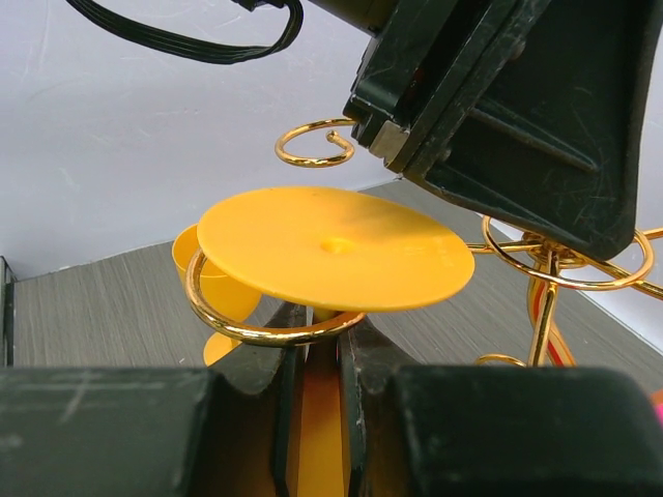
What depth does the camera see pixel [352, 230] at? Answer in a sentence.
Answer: It's 12.4 centimetres away.
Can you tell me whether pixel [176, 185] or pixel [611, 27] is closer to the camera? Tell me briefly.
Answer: pixel [611, 27]
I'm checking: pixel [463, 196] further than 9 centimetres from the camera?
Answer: Yes.
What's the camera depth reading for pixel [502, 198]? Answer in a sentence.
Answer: The camera is 12.5 centimetres from pixel [502, 198].
